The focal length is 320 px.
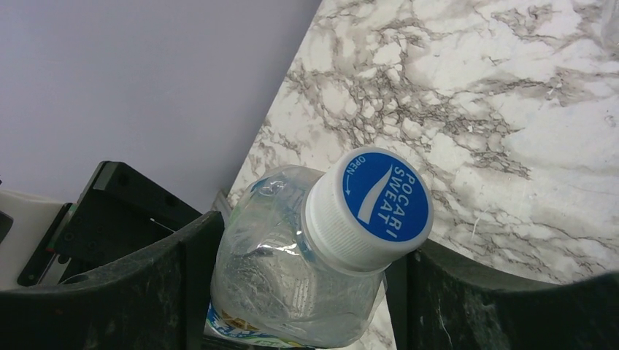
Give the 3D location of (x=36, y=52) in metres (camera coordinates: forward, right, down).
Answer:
(0.536, -0.471, -0.214)

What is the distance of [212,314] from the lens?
0.410 ft

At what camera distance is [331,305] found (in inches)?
4.32

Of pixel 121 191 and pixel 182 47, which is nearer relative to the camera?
pixel 121 191

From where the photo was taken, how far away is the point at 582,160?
0.303 metres

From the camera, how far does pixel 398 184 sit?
92 millimetres

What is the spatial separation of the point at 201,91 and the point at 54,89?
26.2 centimetres

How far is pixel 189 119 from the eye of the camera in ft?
2.347

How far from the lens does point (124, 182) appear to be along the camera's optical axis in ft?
0.648

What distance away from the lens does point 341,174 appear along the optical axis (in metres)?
0.089

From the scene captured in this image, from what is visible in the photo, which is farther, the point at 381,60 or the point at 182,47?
the point at 182,47

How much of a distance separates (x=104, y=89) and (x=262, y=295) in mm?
664

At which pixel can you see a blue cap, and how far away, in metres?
[382,203], 0.088 metres

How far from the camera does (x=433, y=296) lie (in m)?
0.082

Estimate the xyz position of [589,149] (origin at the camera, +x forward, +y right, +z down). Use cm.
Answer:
(30.2, 26.8, -2.7)

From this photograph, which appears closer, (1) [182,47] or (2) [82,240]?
(2) [82,240]

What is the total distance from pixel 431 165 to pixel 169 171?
0.600 m

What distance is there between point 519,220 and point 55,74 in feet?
2.474
